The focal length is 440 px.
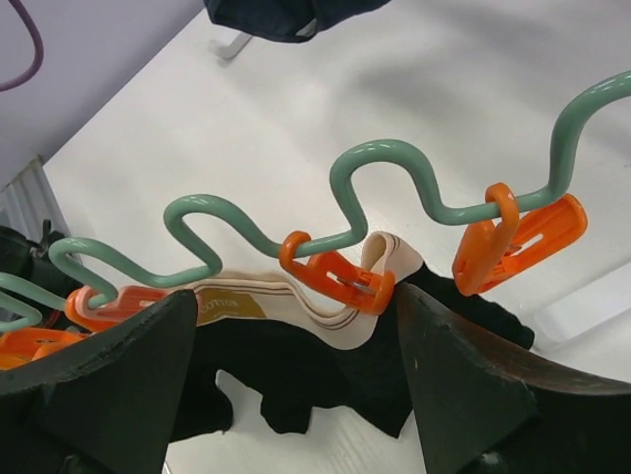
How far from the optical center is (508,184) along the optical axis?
0.407m

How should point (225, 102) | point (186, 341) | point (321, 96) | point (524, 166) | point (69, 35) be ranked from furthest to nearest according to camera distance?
1. point (69, 35)
2. point (225, 102)
3. point (321, 96)
4. point (524, 166)
5. point (186, 341)

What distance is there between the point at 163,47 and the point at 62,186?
0.942 ft

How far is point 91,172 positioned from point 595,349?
0.672 m

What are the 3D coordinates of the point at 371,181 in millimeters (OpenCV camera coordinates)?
(59, -59, 465)

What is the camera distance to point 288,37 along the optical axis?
45.3 centimetres

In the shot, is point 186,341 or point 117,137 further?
point 117,137

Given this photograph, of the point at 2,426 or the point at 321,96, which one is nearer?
the point at 2,426

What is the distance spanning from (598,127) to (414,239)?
192 mm

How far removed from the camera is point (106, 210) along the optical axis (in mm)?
611

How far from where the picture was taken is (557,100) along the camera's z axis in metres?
0.420

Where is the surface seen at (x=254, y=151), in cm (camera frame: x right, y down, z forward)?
(-7.7, -10.7, 54.6)

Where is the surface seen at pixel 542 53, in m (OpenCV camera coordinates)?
(0.232, -0.187, 0.445)

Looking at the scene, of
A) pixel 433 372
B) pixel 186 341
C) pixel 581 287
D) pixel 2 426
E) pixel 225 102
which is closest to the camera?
pixel 2 426

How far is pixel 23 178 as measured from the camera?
0.722m

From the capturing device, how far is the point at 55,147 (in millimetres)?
746

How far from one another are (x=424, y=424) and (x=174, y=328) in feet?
0.239

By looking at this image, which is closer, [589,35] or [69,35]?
[589,35]

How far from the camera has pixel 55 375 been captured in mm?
75

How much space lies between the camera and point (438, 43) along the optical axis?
50.0 centimetres

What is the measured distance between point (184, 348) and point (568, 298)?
1.037 ft

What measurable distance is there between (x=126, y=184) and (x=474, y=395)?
0.623 m

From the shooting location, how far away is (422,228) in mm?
423
